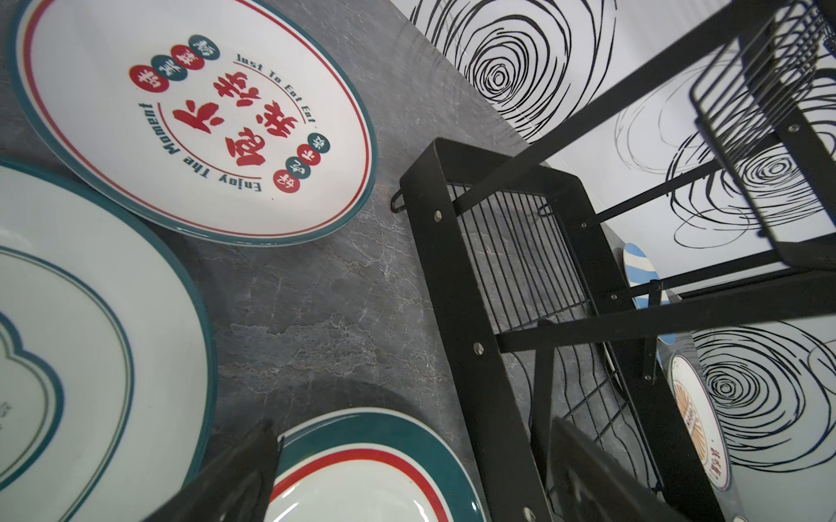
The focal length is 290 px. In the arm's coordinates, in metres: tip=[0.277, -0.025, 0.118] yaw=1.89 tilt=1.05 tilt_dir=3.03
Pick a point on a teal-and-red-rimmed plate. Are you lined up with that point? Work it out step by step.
Teal-and-red-rimmed plate: pixel (367, 464)
Going straight down, the gripper lands at: (313, 419)
Gap right in the picture ≈ 0.038 m
Gap up in the picture ≈ -0.024 m
Picture right, in the arm's axes = (cos(yaw), sin(yaw)) = (cos(1.89), sin(1.89)) = (-0.314, 0.949)
Picture up, in the arm's axes = (-sin(yaw), cos(yaw)) = (-0.949, -0.314)
Move = gap right × picture right + gap up × picture up = 0.038 × (-0.314, 0.949) + (-0.024) × (-0.949, -0.314) = (0.011, 0.044) m
New position = tip + move = (0.277, -0.025) + (0.011, 0.044) = (0.288, 0.019) m
Distance to move = √(0.011² + 0.044²) = 0.045 m
Lined up (within 0.02 m)? 0.045 ≥ 0.02, so no
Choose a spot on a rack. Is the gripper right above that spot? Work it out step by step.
Rack: pixel (529, 290)
Going straight down, the gripper lands at: (313, 419)
Gap right in the picture ≈ 0.252 m
Gap up in the picture ≈ 0.129 m
Picture right, in the arm's axes = (cos(yaw), sin(yaw)) = (cos(1.89), sin(1.89)) = (-0.314, 0.949)
Picture up, in the arm's axes = (-sin(yaw), cos(yaw)) = (-0.949, -0.314)
Move = gap right × picture right + gap up × picture up = 0.252 × (-0.314, 0.949) + 0.129 × (-0.949, -0.314) = (-0.202, 0.199) m
New position = tip + move = (0.277, -0.025) + (-0.202, 0.199) = (0.075, 0.174) m
Distance to move = √((-0.202)² + 0.199²) = 0.284 m
Lined up (within 0.02 m)? 0.284 ≥ 0.02, so no
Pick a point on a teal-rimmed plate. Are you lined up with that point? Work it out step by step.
Teal-rimmed plate: pixel (109, 350)
Going straight down, the gripper lands at: (313, 419)
Gap right in the picture ≈ -0.098 m
Gap up in the picture ≈ 0.029 m
Picture right, in the arm's axes = (cos(yaw), sin(yaw)) = (cos(1.89), sin(1.89)) = (-0.314, 0.949)
Picture up, in the arm's axes = (-sin(yaw), cos(yaw)) = (-0.949, -0.314)
Move = gap right × picture right + gap up × picture up = -0.098 × (-0.314, 0.949) + 0.029 × (-0.949, -0.314) = (0.003, -0.102) m
New position = tip + move = (0.277, -0.025) + (0.003, -0.102) = (0.280, -0.127) m
Distance to move = √(0.003² + (-0.102)²) = 0.102 m
Lined up (within 0.02 m)? 0.102 ≥ 0.02, so no
